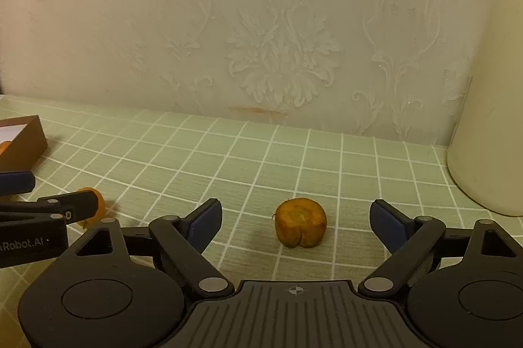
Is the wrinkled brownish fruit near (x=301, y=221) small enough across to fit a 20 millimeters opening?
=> No.
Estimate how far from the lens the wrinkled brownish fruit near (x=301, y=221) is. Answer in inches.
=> 7.3 inches.
